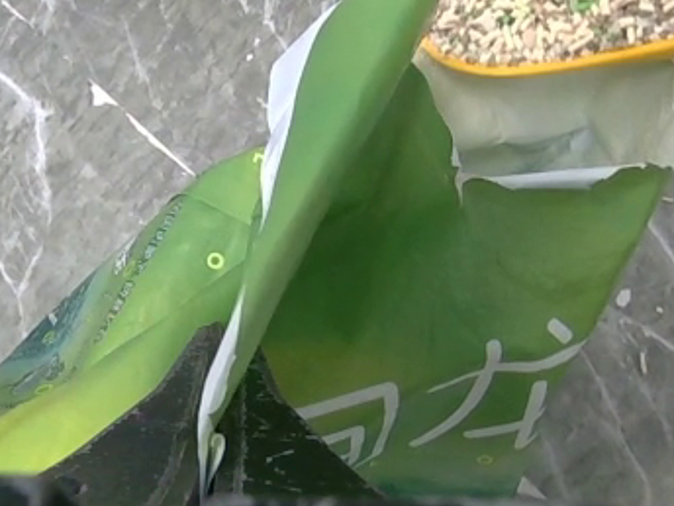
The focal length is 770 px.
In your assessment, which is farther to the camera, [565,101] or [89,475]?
[565,101]

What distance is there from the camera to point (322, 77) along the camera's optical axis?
0.392 feet

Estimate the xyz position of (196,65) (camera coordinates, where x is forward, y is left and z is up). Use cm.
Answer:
(42.7, 7.9, 10.5)

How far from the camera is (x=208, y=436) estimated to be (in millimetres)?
92

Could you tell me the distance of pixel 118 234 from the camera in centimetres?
39.8

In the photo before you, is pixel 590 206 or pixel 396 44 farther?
pixel 590 206

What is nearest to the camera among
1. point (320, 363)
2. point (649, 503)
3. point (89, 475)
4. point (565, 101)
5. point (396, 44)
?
point (89, 475)

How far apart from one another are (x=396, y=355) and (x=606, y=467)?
0.184m

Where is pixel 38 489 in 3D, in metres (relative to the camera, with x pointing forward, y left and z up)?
(0.035, 0.014, -0.011)

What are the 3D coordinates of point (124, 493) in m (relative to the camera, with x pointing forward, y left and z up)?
(0.072, 0.021, -0.023)

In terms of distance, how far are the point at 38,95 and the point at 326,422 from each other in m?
0.356

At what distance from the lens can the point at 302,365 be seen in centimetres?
15.4

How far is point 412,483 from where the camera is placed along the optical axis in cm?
19.2

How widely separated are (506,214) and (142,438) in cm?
9.6

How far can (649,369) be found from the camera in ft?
1.051

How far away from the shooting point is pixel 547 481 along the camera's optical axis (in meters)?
0.312

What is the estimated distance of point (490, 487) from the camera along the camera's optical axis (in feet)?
0.673

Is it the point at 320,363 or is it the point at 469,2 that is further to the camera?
the point at 469,2

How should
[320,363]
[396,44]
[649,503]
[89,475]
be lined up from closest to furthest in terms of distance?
[89,475] → [396,44] → [320,363] → [649,503]

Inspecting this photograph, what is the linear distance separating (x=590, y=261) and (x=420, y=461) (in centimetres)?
6.2

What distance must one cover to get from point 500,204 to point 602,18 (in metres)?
0.055

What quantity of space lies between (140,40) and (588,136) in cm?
32.9

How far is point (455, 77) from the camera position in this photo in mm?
184
